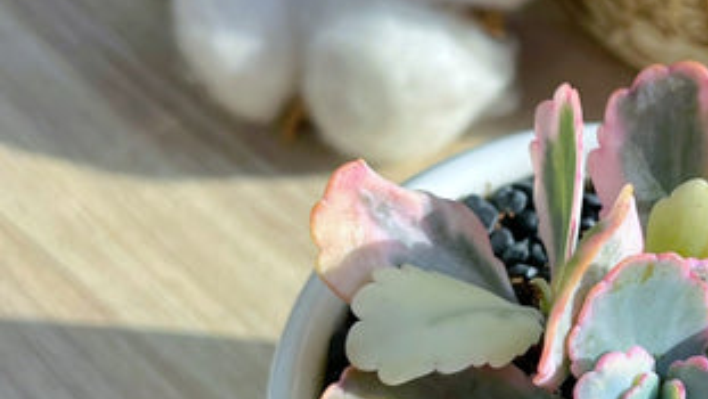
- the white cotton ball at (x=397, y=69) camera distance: 361 mm
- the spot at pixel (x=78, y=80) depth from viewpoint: 392 mm
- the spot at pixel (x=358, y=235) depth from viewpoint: 282 mm
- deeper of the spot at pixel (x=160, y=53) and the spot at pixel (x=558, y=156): the spot at pixel (x=160, y=53)
